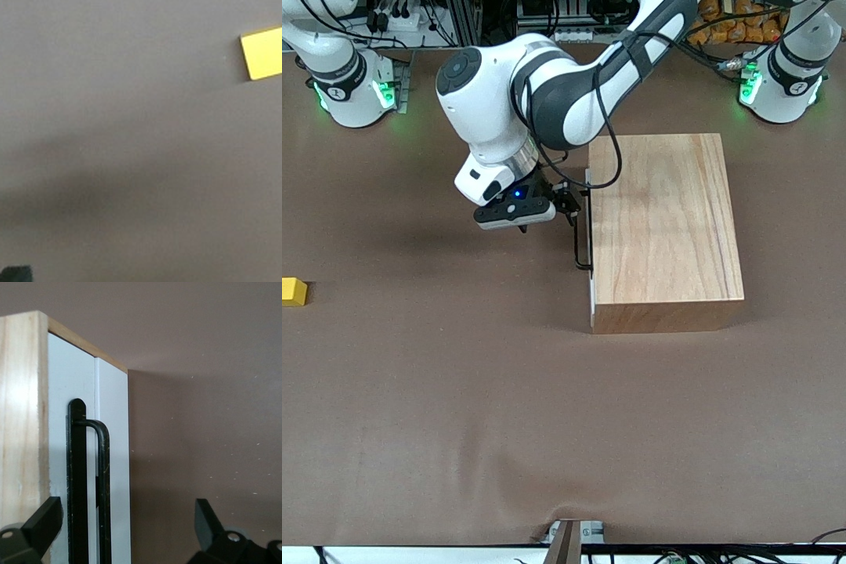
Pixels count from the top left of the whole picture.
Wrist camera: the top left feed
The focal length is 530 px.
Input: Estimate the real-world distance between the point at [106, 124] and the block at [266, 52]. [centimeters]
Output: 21.9 centimeters
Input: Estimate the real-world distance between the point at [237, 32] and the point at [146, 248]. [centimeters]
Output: 30.3 centimeters
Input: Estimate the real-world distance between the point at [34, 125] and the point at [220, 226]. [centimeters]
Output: 26.6 centimeters
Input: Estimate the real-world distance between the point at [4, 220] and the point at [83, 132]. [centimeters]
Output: 15.9 centimeters
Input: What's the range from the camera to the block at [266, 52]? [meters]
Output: 0.584 meters
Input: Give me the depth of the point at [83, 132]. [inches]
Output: 27.0 inches
